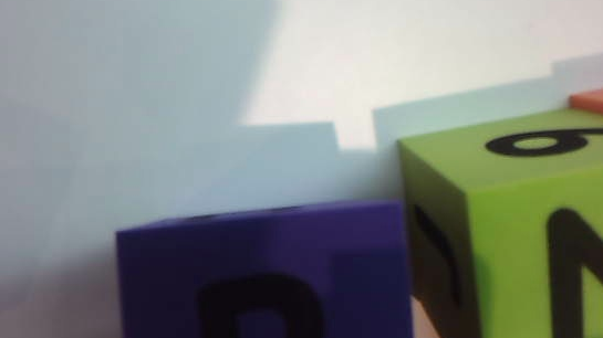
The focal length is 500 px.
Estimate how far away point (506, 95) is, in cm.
13.7
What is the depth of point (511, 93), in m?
0.14
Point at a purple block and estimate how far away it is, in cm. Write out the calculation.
Pixel: (268, 315)
Endpoints: (123, 328), (409, 311)
Apparent span = sqrt((409 - 123)**2 + (328 - 311)**2) = 287 px
Real span ~ 4.8 cm
Distance from the camera = focal length * real span / apparent span = 500 * 4.8 / 287 = 8.4 cm
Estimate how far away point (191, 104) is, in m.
0.13
